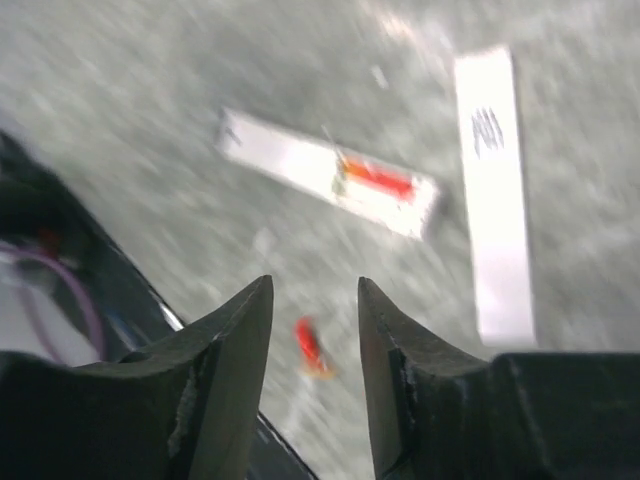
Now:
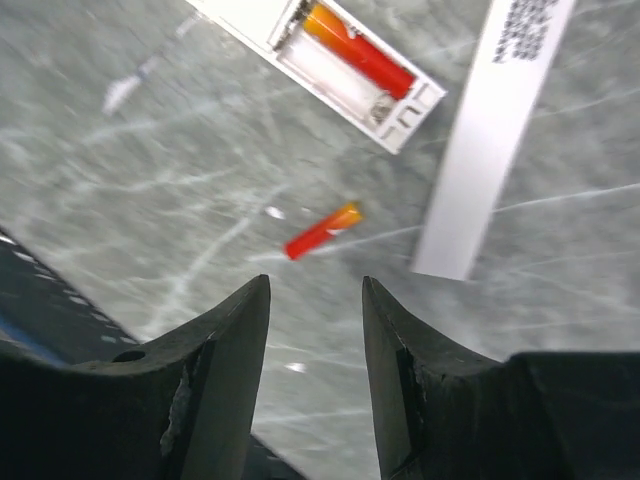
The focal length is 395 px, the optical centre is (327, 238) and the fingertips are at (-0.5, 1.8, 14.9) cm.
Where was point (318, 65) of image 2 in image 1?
[360, 195]
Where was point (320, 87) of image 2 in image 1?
[364, 206]
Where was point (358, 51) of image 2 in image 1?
[378, 176]
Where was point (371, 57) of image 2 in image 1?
[386, 176]
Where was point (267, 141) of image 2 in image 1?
[347, 253]
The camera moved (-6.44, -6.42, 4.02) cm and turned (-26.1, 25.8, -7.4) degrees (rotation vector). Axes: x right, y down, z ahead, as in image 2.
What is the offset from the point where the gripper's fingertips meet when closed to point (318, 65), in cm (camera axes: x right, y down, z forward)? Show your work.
In image 1: (360, 195)
Lens distortion: small
Without the rotation = (360, 195) rotated by (26.1, -25.8, 7.4) degrees = (182, -33)
Disparity in x = 182 − 318 = -136 px
Pixels from centre = 182 − 327 = -145 px
Depth = (focal length × move right − pixels from centre × move ahead) / disparity = (395 × (-6.44) − (-145) × 4.02) / (-136) = (-2543.8 − (-582.9)) / (-136) = -1960.9 / (-136) = 14.4 cm
Right of the camera = (x − centre x) × depth / focal length = (318 − 327) × 14.4 / 395 = -0.3 cm
Down from the camera = (y − centre y) × depth / focal length = (65 − 238) × 14.4 / 395 = -6.3 cm
Offset = (right, down, depth) − fingertips = (-0.3, -6.3, 14.4) − (-0.5, 1.8, 14.9) = (0.2, -8.1, -0.5) cm
Between the fingers? no
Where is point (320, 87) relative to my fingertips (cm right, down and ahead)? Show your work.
In image 1: (364, 206)
Lens distortion: small
Without the rotation = (364, 206) rotated by (26.1, -25.8, 7.4) degrees = (186, -16)
Disparity in x = 186 − 320 = -134 px
Pixels from centre = 186 − 327 = -141 px
Depth = (focal length × move right − pixels from centre × move ahead) / disparity = (395 × (-6.44) − (-141) × 4.02) / (-134) = (-2543.8 − (-566.82)) / (-134) = -1976.98 / (-134) = 14.8 cm
Right of the camera = (x − centre x) × depth / focal length = (320 − 327) × 14.8 / 395 = -0.3 cm
Down from the camera = (y − centre y) × depth / focal length = (87 − 238) × 14.8 / 395 = -5.7 cm
Offset = (right, down, depth) − fingertips = (-0.3, -5.7, 14.8) − (-0.5, 1.8, 14.9) = (0.2, -7.5, -0.1) cm
Between the fingers? no
